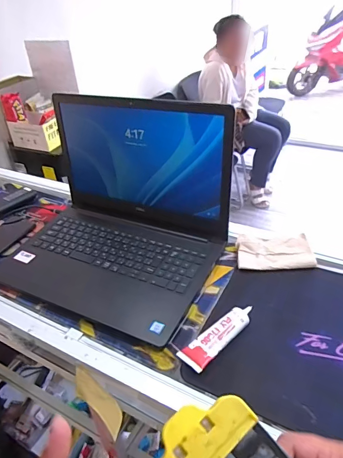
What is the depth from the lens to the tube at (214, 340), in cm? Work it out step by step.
Opposite edges: (251, 306), (191, 368)
Actual size across the line of sight ~ 12.6 cm
Size in pixels = sqrt((251 - 191)**2 + (368 - 306)**2) = 86 px
Focal length ~ 370 px
Distance from the camera = focal length * actual size / size in pixels = 370 * 12.6 / 86 = 54.2 cm
